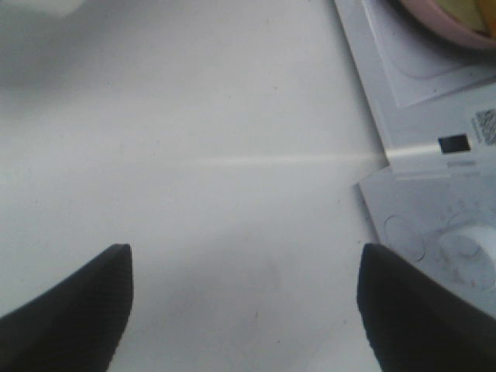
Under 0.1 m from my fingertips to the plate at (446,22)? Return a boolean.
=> False
